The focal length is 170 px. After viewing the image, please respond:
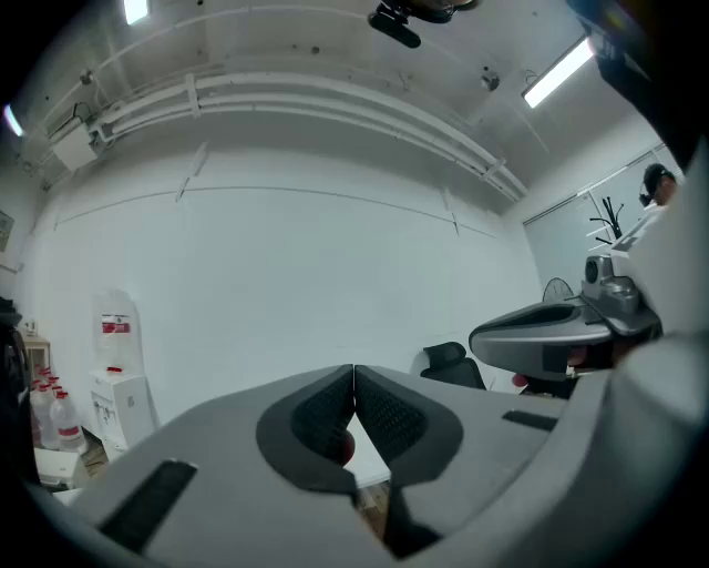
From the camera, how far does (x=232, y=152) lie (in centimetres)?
106.1

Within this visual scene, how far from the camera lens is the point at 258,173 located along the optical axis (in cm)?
108.2

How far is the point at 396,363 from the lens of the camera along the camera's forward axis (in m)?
1.030

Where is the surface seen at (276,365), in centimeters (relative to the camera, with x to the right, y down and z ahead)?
(-43.0, 46.6, 83.4)

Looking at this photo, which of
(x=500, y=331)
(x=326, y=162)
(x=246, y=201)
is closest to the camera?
(x=500, y=331)

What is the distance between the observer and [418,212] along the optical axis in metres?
1.423

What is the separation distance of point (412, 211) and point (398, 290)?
0.771 meters

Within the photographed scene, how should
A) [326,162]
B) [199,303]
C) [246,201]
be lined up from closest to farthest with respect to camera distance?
[199,303], [246,201], [326,162]

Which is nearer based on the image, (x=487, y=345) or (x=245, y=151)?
(x=487, y=345)

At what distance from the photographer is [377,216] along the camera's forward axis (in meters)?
1.273

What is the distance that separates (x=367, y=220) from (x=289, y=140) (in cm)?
111.9

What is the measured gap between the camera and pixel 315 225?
110.6 cm

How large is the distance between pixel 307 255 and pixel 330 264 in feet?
0.523

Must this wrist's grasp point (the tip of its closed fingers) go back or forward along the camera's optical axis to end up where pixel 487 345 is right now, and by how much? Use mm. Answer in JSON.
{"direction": "back", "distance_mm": 22}

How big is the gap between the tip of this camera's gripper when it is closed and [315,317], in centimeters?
89.8

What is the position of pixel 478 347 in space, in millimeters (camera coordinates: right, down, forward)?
(85, 45, 94)

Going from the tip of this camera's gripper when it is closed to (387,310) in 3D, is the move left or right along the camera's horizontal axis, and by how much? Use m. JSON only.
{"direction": "right", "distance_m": 0.219}

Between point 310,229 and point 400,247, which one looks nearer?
point 310,229

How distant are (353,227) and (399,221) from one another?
0.421 meters

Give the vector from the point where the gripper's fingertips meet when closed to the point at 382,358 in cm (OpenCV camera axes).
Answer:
(18.0, 43.9, 90.2)

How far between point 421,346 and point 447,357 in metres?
0.193

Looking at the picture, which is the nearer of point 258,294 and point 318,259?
point 258,294

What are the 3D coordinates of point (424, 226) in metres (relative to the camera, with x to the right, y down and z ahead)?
(0.642, -0.499, 1.399)

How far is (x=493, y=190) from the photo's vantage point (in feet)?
7.313

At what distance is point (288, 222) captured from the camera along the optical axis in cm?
105.8

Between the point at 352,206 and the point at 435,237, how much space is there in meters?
0.795

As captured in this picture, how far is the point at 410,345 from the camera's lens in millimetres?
1089
